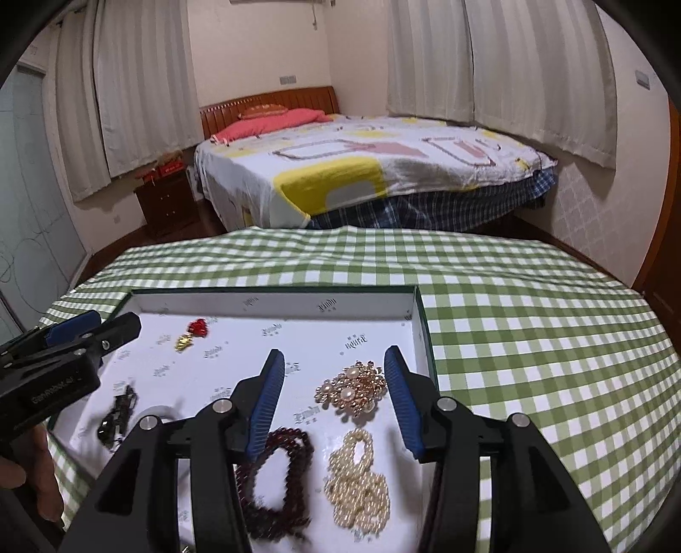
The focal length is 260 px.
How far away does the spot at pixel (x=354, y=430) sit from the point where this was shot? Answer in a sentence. The distance between the lens and the spot at pixel (x=354, y=430) is 151 mm.
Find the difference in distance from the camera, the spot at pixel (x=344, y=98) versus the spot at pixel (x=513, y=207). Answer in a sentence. The spot at pixel (x=344, y=98) sits deeper in the scene than the spot at pixel (x=513, y=207), by 1277 mm.
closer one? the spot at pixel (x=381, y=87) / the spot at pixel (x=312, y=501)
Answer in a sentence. The spot at pixel (x=381, y=87) and the spot at pixel (x=312, y=501) differ in depth, and the closer of them is the spot at pixel (x=312, y=501).
